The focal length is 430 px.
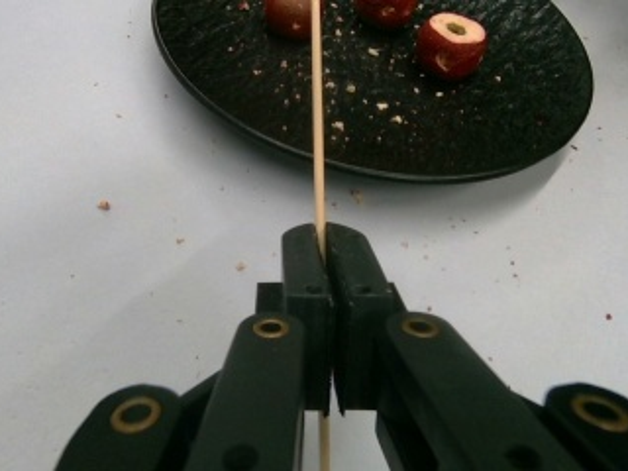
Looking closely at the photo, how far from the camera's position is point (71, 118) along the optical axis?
0.563ft

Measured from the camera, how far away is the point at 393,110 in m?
0.191

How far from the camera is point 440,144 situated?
6.95 inches

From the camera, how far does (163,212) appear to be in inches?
6.12

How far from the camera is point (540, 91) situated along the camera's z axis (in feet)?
0.675

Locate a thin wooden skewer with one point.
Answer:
(316,148)

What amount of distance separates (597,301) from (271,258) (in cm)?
12.2

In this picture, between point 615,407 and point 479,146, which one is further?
point 479,146

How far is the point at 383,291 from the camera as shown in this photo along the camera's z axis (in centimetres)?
7.7

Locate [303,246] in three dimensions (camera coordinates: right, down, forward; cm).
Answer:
(-0.3, 0.2, 9.6)

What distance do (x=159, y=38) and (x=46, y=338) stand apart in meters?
0.125

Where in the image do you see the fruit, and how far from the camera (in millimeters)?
[452,42], 194 millimeters

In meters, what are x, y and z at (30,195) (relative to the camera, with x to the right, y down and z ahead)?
(-0.106, -0.015, 0.149)

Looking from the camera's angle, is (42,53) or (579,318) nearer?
(579,318)

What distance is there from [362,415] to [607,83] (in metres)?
0.238

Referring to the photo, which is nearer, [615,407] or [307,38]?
[615,407]

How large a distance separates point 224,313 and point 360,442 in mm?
57

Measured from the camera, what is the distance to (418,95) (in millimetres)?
201

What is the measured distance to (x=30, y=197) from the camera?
5.87 inches
